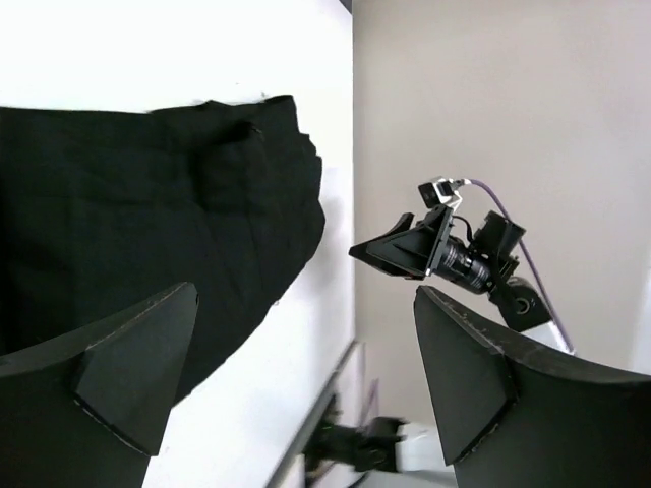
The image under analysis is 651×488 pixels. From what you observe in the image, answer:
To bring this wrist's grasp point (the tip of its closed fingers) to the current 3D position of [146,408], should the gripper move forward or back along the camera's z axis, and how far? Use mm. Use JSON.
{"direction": "back", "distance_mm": 41}

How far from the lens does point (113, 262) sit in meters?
0.221

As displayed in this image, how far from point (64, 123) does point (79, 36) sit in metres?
0.059

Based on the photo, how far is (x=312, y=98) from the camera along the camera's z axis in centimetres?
60.1

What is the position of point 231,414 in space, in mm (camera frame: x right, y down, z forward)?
(-93, 175, 411)

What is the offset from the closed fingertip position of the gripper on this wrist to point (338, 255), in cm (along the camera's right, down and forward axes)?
(4.0, 0.1, 62.9)

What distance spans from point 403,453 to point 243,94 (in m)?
0.579

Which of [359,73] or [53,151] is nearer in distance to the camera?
[53,151]

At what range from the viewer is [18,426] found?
0.207 ft

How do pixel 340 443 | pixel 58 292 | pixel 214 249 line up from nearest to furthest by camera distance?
pixel 58 292
pixel 214 249
pixel 340 443

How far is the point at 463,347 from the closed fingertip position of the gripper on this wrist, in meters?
0.066

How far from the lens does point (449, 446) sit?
0.109 meters

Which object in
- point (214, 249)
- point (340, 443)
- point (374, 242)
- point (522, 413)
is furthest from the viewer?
point (340, 443)

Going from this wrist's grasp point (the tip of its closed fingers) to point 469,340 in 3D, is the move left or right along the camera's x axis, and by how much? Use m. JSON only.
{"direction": "right", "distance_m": 0.041}

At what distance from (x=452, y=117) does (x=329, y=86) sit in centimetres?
26.7

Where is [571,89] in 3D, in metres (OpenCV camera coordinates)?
(0.450, -0.282, 0.710)

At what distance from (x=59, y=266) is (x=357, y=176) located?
71.2 centimetres

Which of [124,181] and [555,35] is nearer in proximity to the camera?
[124,181]

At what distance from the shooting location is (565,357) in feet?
0.264

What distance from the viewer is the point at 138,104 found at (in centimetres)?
27.0

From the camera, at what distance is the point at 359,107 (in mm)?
827

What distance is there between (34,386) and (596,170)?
86.8 cm

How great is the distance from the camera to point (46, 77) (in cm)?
20.7

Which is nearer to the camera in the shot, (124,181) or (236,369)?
(124,181)

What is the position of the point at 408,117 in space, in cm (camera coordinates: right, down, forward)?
(17.7, -26.1, 80.2)

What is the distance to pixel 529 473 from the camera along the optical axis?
0.072 meters

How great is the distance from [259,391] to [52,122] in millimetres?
368
